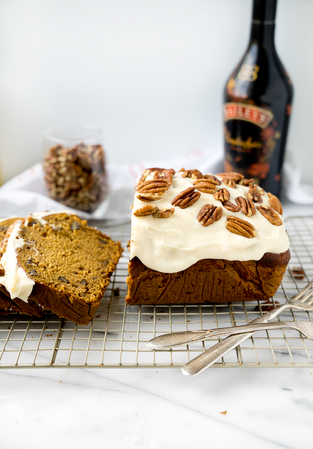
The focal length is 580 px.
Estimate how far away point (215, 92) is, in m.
0.783
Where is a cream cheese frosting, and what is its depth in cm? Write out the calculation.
Position in the image: (197, 238)
Edges: (131, 233), (286, 234)
Apparent span = sqrt((286 - 131)^2 + (234 - 233)^2) = 155 px
Physical span ≈ 13.4 cm
Distance = focal length * physical span / apparent span = 580 * 13.4 / 155 = 50.1 cm
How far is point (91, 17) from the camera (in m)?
0.723
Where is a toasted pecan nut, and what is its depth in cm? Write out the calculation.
Position in the image: (153, 186)
Edges: (137, 188), (169, 184)
Apparent span = sqrt((169 - 137)^2 + (188 - 184)^2) = 32 px
Physical span ≈ 3.0 cm
Distance = focal length * physical span / apparent span = 580 * 3.0 / 32 = 54.4 cm
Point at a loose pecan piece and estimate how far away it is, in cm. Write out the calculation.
Position in the image: (240, 227)
Edges: (226, 220), (256, 235)
Apparent span = sqrt((256 - 226)^2 + (235 - 220)^2) = 34 px
Physical span ≈ 2.8 cm
Distance = focal length * physical span / apparent span = 580 * 2.8 / 34 = 47.8 cm
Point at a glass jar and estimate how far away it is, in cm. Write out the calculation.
Position in the image: (76, 169)
Edges: (64, 129), (94, 217)
Apparent span = sqrt((94 - 64)^2 + (217 - 129)^2) = 93 px
Physical span ≈ 11.0 cm
Distance = focal length * physical span / apparent span = 580 * 11.0 / 93 = 68.6 cm
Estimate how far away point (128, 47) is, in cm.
74.7
